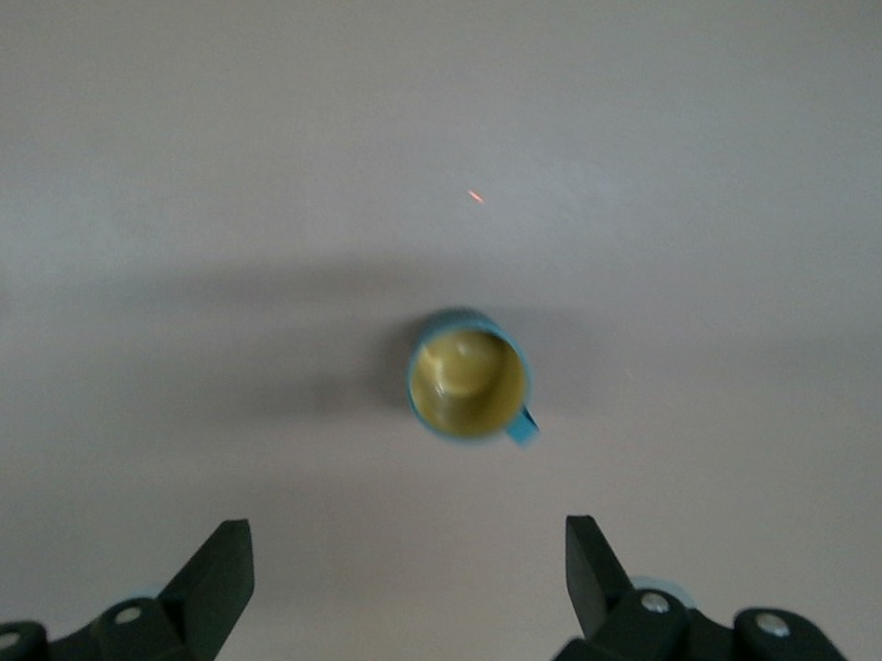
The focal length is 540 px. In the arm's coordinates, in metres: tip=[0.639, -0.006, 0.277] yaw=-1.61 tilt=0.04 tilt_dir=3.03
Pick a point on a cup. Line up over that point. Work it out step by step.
Cup: at (466, 372)
Spot straight below the gripper: (429, 351)
Gap right in the image: about 0.031 m
Gap up in the image: about -0.019 m
Image right, in the arm's axes = (cos(yaw), sin(yaw)) = (cos(-1.61), sin(-1.61)) = (-0.039, -0.999)
Image up, in the arm's axes = (-sin(yaw), cos(yaw)) = (0.999, -0.039)
Move = gap right * image right + gap up * image up = 0.031 * (-0.039, -0.999) + (-0.019) * (0.999, -0.039) = (-0.020, -0.030) m
Target = tip + move = (0.639, -0.006) + (-0.020, -0.030) = (0.619, -0.036) m
Length of the move = sqrt((-0.020)^2 + (-0.030)^2) = 0.036 m
Lined up before the move (within 0.02 m)? 0.036 >= 0.02, so no
